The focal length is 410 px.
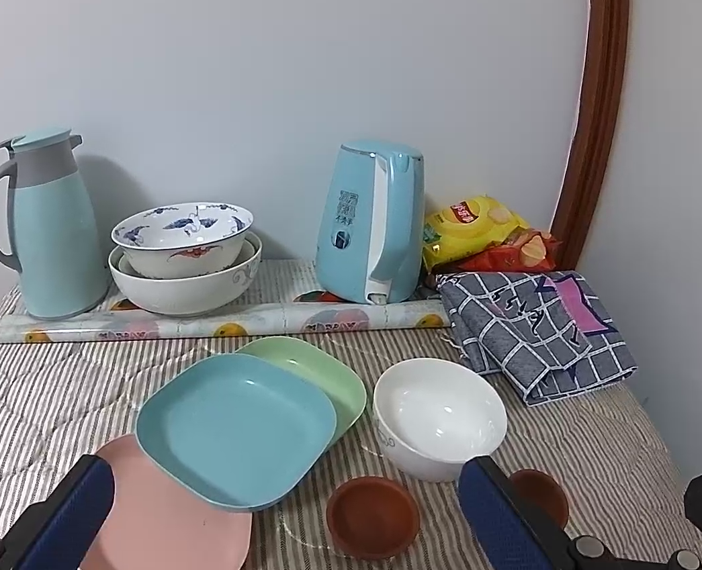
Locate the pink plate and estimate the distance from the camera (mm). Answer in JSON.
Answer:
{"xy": [167, 546], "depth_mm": 238}

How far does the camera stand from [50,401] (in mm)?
334

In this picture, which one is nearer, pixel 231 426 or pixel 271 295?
pixel 231 426

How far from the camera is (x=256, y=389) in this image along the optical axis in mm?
351

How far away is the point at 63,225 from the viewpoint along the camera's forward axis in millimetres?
410

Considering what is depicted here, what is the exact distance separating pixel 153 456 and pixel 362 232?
34.9cm

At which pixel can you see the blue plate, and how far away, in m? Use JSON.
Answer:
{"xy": [234, 429], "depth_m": 0.317}

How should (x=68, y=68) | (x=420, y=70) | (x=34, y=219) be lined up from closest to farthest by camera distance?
(x=34, y=219)
(x=68, y=68)
(x=420, y=70)

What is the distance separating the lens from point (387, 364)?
0.466 meters

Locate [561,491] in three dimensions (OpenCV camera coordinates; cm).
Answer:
(20.1, 17.7, 30.7)

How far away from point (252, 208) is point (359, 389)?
341 mm

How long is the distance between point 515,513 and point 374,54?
600 millimetres

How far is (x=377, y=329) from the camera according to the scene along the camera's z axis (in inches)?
20.20

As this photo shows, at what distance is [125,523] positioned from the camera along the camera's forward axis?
24.5 cm

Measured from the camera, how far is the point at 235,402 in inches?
13.31

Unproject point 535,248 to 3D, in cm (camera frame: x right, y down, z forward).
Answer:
(27.2, -5.9, 56.5)

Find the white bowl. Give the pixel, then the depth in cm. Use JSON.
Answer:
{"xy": [439, 415], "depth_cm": 38.3}

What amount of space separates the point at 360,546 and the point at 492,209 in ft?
1.698

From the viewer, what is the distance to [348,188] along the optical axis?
503 millimetres

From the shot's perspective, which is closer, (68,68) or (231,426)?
(231,426)
